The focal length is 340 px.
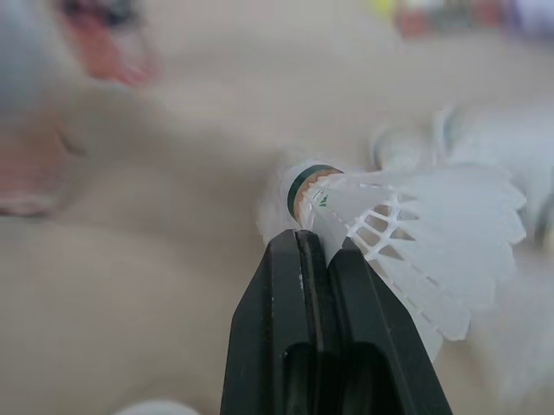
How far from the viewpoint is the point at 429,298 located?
11.5 cm

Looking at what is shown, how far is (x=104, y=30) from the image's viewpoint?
0.29 metres

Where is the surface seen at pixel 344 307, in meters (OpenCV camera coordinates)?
(0.012, 0.018, 0.062)

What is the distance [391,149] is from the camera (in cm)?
24.2

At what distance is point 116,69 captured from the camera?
0.31m

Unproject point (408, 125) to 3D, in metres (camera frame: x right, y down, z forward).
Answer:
(0.101, -0.064, 0.260)

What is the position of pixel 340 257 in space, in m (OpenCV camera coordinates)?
(0.013, 0.010, 0.072)

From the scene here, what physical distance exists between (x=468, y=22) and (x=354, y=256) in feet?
1.44

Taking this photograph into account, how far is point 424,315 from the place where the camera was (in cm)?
11.5

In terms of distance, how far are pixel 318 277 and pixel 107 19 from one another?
31.3cm

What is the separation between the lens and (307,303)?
0.06 m

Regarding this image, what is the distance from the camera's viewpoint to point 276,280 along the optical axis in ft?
0.22

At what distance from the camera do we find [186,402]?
14.4 cm

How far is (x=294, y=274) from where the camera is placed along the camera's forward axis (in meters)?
0.07

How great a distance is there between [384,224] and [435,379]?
0.218 ft

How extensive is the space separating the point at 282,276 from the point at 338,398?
0.02 m
